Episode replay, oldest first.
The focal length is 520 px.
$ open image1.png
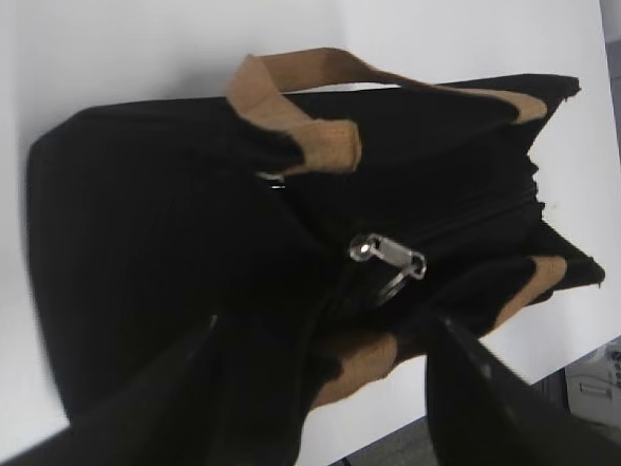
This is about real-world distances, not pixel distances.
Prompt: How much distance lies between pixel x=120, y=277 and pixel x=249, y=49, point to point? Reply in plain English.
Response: Best guess: 180 mm.

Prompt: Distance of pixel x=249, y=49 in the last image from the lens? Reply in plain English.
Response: Depth: 355 mm.

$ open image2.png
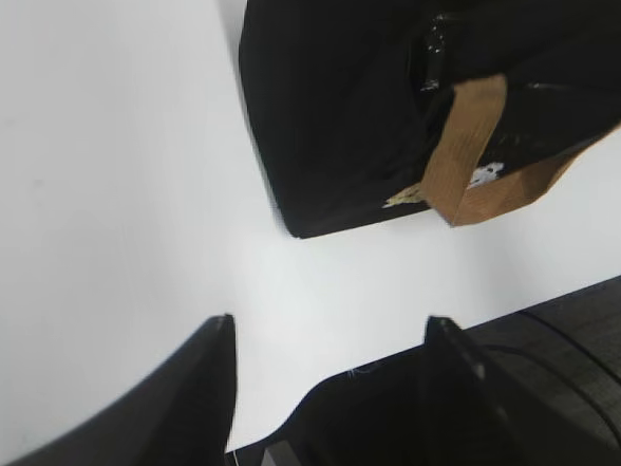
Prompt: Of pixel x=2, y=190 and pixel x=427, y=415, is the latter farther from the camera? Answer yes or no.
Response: no

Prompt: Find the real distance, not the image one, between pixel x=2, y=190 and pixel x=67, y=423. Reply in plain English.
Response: The distance is about 164 mm.

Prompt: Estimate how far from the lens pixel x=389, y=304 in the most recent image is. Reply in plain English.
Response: 386 mm or so.

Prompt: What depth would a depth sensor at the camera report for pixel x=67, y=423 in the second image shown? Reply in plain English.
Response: I'd estimate 356 mm.

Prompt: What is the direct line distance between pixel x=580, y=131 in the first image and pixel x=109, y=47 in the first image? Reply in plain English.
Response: Roughly 489 mm in a straight line.

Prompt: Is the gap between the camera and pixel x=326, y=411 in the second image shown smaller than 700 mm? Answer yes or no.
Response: yes

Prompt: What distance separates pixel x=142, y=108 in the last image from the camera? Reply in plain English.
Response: About 382 mm.

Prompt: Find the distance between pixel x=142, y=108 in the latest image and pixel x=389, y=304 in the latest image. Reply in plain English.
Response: Somewhere around 233 mm.

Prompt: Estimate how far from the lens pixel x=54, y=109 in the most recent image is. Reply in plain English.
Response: I'd say 375 mm.

